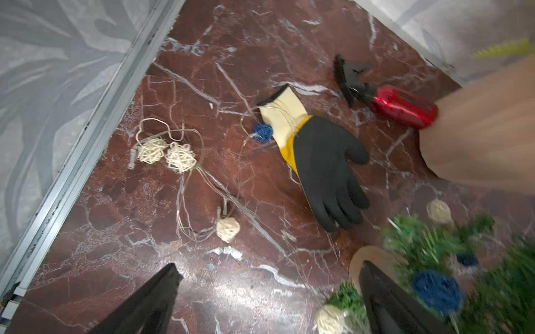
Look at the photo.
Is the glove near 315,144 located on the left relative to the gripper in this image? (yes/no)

no

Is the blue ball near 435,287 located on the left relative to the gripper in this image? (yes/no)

no

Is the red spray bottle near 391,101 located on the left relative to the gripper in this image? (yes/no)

no

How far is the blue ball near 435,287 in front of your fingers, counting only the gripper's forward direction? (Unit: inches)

Around 1.7in to go.

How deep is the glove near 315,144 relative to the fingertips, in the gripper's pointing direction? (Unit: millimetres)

About 212mm.

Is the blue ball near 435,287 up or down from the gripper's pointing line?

It's down in the gripper's frame.

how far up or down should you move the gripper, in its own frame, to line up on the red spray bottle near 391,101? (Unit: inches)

Move 1.5in up.

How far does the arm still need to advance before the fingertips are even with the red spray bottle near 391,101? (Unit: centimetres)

Looks like 26.2cm.

